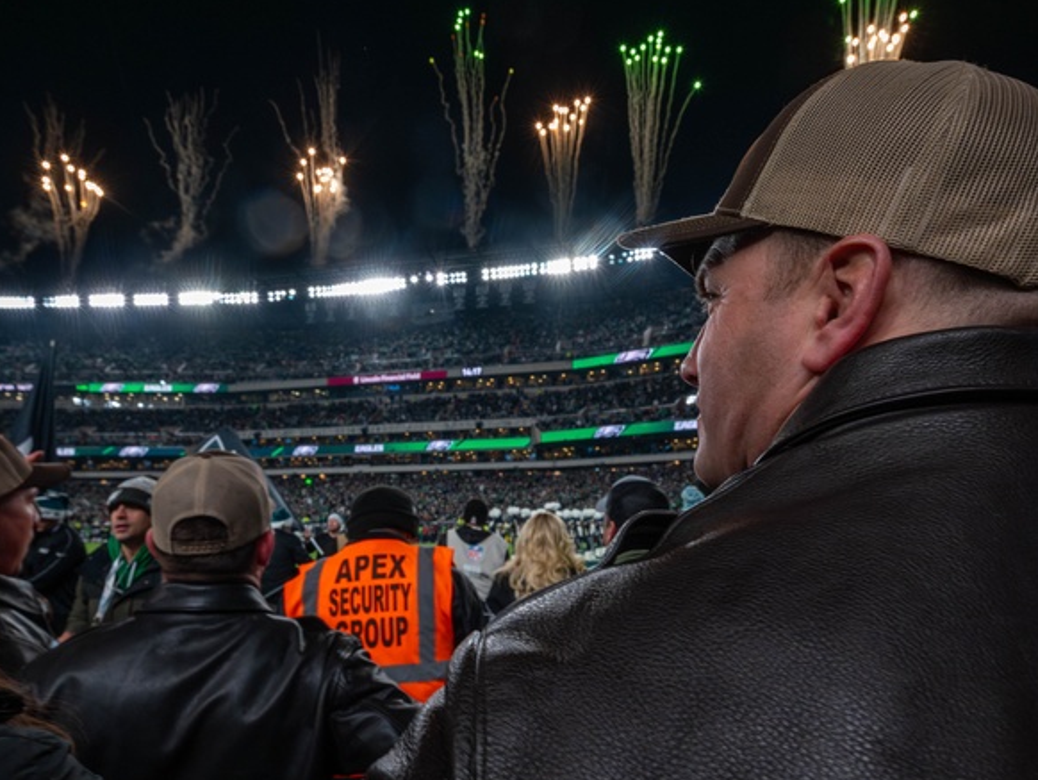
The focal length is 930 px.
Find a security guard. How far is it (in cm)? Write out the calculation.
Pixel: (391, 593)
Edges: (350, 509), (448, 670)
Size in the image = sqrt((448 - 350)^2 + (670 - 509)^2) = 188 px
Physical size ≈ 43.7 cm
Distance = focal length * physical size / size in the image = 930 * 43.7 / 188 = 216.2 cm
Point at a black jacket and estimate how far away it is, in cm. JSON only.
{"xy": [223, 764], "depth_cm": 118.1}
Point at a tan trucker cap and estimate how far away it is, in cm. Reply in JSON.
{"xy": [917, 175], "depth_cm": 58.9}
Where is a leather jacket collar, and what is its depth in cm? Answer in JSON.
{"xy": [944, 377], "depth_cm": 53.6}
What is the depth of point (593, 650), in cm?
47.5
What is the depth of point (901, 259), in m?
0.597
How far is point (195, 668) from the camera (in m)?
1.197
